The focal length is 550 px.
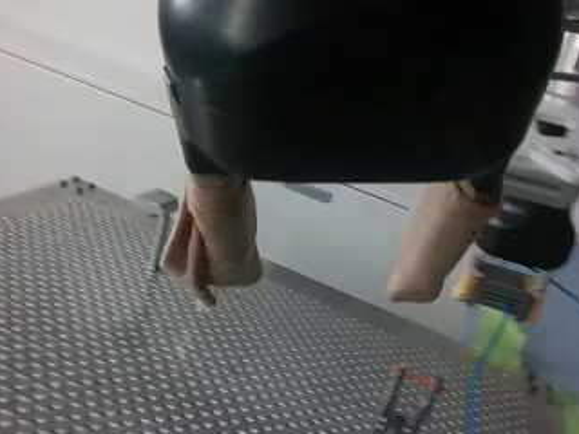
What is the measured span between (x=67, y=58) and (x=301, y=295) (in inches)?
40.61

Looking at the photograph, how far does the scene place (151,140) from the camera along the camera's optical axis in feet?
4.409

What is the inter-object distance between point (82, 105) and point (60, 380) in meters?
1.015

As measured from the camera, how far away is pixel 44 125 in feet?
4.703

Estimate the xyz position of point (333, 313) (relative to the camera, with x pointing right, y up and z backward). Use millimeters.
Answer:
(62, -136, -769)

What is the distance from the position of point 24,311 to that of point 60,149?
0.945 m

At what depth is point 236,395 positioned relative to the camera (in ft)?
1.838

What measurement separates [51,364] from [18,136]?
1.114m

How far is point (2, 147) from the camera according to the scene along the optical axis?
1495 millimetres

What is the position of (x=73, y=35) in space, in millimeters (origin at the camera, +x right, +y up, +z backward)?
(-595, 500, -1548)

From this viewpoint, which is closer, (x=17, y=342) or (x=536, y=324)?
(x=17, y=342)

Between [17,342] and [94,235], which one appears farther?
[94,235]

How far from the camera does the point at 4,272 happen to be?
63.7 cm

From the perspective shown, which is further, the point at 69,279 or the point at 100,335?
the point at 69,279

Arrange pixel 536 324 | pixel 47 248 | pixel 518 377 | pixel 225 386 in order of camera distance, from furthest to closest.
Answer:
pixel 536 324 → pixel 518 377 → pixel 47 248 → pixel 225 386

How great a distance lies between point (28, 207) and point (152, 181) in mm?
584

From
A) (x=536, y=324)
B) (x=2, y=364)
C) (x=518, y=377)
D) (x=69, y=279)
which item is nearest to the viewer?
(x=2, y=364)

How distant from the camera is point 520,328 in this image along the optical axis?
0.843 meters

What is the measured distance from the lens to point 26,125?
57.11 inches

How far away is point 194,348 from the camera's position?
0.608 meters

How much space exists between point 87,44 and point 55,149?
1.047 ft

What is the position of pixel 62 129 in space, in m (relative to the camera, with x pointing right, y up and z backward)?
(-0.575, 0.222, -1.417)

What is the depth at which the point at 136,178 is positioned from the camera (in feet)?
4.542
